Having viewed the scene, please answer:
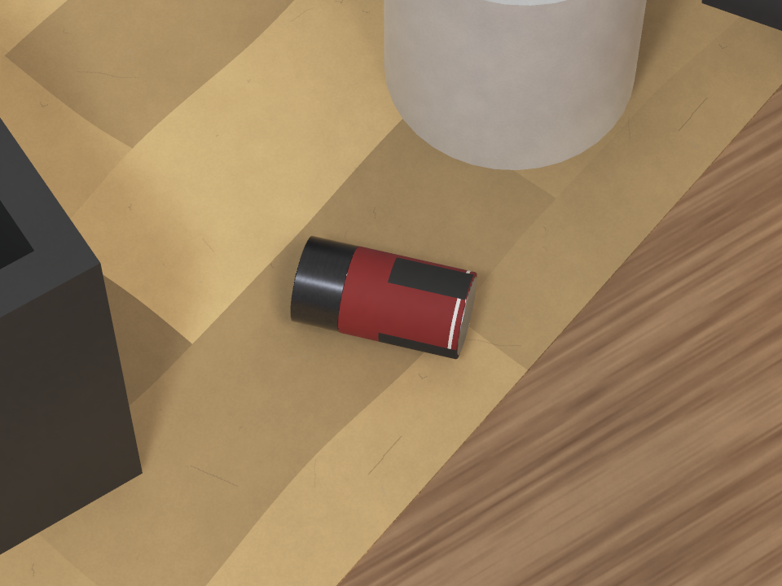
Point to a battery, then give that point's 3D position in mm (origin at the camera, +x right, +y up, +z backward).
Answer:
(383, 297), at (-2, -1, -723)

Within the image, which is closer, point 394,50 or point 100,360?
point 100,360

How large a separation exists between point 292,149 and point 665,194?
0.378ft

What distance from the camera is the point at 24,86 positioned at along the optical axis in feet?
2.587

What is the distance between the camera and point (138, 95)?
78.7cm

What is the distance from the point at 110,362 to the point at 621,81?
7.59 inches

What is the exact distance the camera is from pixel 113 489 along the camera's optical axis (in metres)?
0.720

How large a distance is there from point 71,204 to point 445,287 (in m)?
0.124

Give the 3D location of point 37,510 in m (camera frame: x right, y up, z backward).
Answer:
(-0.098, -0.061, -0.703)

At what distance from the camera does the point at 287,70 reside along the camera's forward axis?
791 millimetres

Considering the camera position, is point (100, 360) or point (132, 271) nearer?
point (100, 360)

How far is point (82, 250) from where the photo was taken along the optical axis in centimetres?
62.0

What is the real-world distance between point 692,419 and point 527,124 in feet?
0.330

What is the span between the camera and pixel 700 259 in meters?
0.759

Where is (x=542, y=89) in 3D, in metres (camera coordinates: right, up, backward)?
(0.044, 0.059, -0.736)

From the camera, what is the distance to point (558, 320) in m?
0.747

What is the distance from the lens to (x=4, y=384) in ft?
2.091
